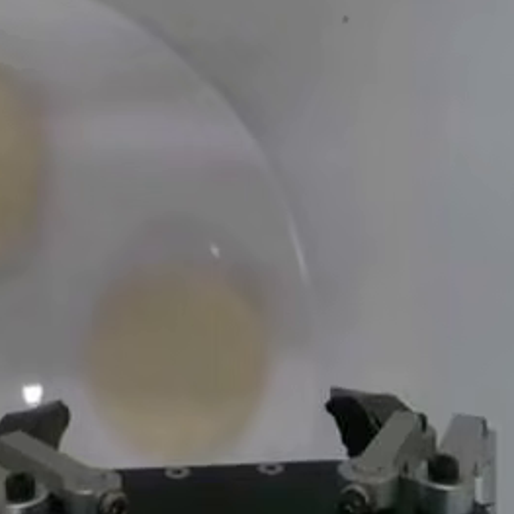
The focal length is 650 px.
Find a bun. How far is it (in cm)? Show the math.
Position in the image: (172, 356)
Opposite edges: (178, 266), (178, 452)
Size in pixels = 452 − 266 = 186 px
Real size ≈ 8.4 cm
Distance from the camera = focal length × real size ÷ size in pixels = 650 × 8.4 ÷ 186 = 29.4 cm
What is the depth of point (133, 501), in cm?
15.1
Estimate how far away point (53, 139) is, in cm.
27.2
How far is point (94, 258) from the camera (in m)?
0.281
